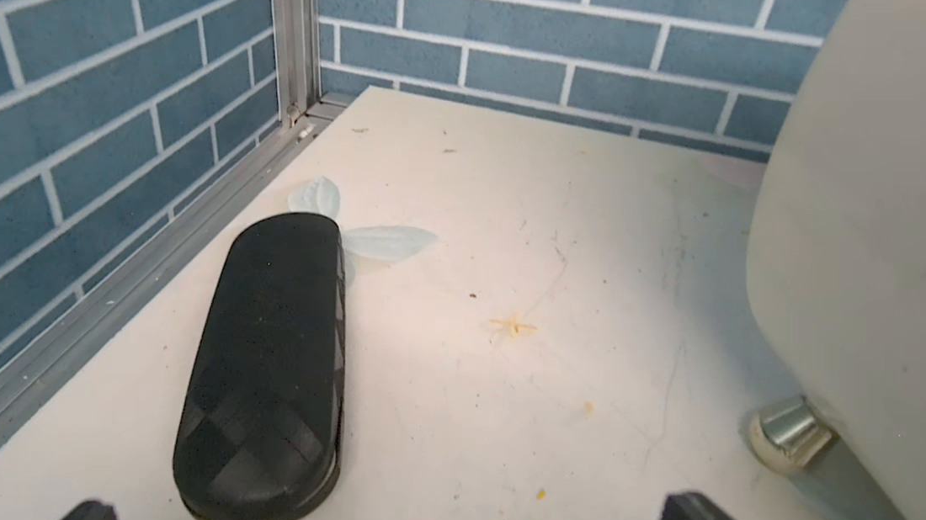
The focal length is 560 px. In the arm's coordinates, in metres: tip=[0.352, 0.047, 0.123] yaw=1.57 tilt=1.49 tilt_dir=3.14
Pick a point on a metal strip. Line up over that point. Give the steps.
Metal strip: pixel (88, 309)
Going straight down, the gripper lands: below the picture
Offset right in the picture ≈ -0.177 m
Offset up in the picture ≈ 0.208 m
Picture right, in the arm's axes = (cos(yaw), sin(yaw)) = (cos(1.57), sin(1.57)) = (0.001, 1.000)
Picture up, in the arm's axes = (-sin(yaw), cos(yaw)) = (-1.000, 0.001)
Move = offset right × picture right + offset up × picture up = -0.177 × (0.001, 1.000) + 0.208 × (-1.000, 0.001) = (-0.208, -0.177) m
New position = tip + move = (0.352, 0.047) + (-0.208, -0.177) = (0.144, -0.130) m
Distance to move = √((-0.208)² + (-0.177)²) = 0.273 m
Lined up to begin with (within 0.02 m)? 0.273 ≥ 0.02, so no
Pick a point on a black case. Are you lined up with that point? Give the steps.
Black case: pixel (269, 370)
Going straight down, the gripper lands: below the picture
Offset right in the picture ≈ -0.042 m
Offset up in the picture ≈ 0.101 m
Picture right, in the arm's axes = (cos(yaw), sin(yaw)) = (cos(1.57), sin(1.57)) = (0.001, 1.000)
Picture up, in the arm's axes = (-sin(yaw), cos(yaw)) = (-1.000, 0.001)
Move = offset right × picture right + offset up × picture up = -0.042 × (0.001, 1.000) + 0.101 × (-1.000, 0.001) = (-0.101, -0.042) m
New position = tip + move = (0.352, 0.047) + (-0.101, -0.042) = (0.251, 0.005) m
Distance to move = √((-0.101)² + (-0.042)²) = 0.109 m
Lined up (within 0.02 m)? 0.109 ≥ 0.02, so no
